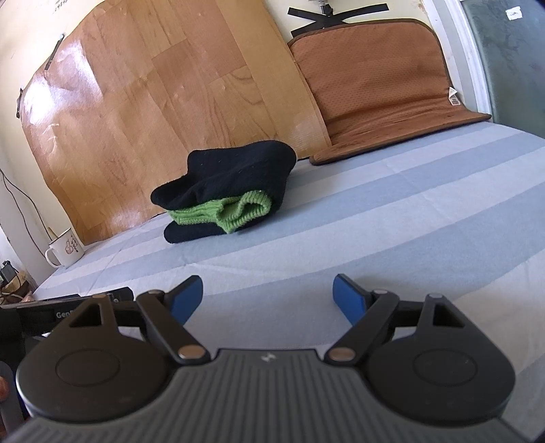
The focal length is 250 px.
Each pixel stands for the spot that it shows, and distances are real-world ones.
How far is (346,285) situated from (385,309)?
36 mm

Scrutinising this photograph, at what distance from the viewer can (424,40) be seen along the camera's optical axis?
291 millimetres

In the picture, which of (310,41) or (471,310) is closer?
(471,310)

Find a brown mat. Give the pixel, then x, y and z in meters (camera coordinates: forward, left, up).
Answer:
(378, 85), at (0.331, -0.171, 0.224)

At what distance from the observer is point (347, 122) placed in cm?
35.6

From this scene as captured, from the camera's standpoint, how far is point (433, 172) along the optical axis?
8.62 inches

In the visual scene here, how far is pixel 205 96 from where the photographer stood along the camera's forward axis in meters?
0.356

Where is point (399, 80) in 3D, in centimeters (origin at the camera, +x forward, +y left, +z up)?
(32.5, -20.9, 23.8)

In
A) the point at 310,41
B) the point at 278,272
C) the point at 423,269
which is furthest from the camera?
the point at 310,41

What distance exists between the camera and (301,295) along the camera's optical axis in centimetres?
15.4

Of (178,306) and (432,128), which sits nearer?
(178,306)

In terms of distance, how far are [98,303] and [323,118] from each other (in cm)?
37.3

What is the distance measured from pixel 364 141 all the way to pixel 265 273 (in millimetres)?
281

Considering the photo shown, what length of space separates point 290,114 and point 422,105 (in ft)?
0.754

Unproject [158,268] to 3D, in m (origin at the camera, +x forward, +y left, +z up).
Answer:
(0.276, 0.133, -0.050)

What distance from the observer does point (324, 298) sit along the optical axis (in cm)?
14.4

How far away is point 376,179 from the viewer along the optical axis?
0.260 meters

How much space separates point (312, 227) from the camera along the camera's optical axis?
22.6 cm
